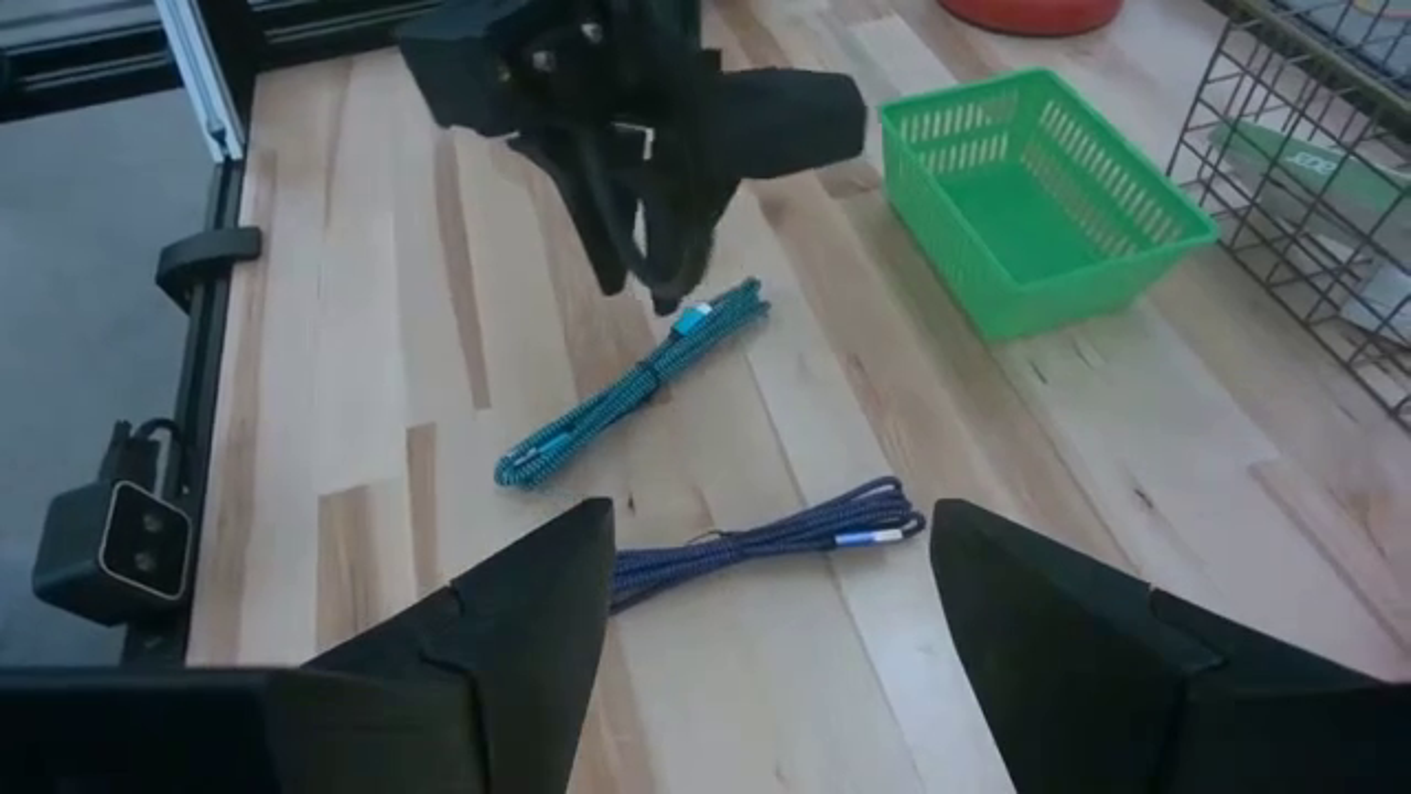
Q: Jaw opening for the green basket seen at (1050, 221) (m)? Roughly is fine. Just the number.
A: 0.12
